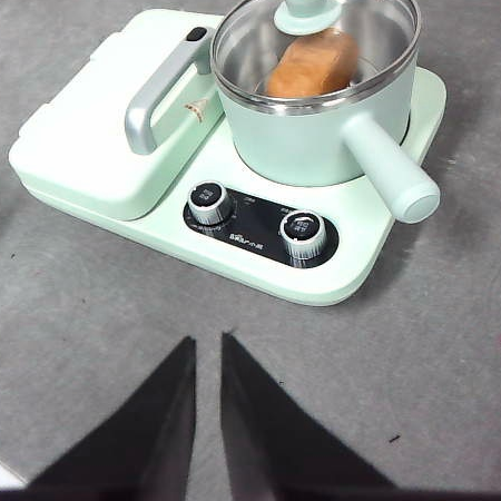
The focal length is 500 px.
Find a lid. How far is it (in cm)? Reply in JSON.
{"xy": [376, 11], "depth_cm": 39.6}
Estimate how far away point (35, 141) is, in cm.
48.1
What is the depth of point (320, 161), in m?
0.385
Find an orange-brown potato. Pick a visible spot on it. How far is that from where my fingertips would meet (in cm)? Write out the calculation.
Where the fingertips would meet: pixel (210, 352), depth ≈ 12.3 cm
Orange-brown potato: pixel (320, 64), depth ≈ 37.5 cm
Forward = object depth - fingertip depth = 37.5 - 12.3 = 25.2 cm
Right of the fingertips ≈ 8.4 cm
Down from the fingertips ≈ -15.5 cm
Total distance = √(forward² + right² + down²) = √(25.2² + 8.4² + (-15.5)²) = 30.8 cm
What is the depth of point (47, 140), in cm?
47.8
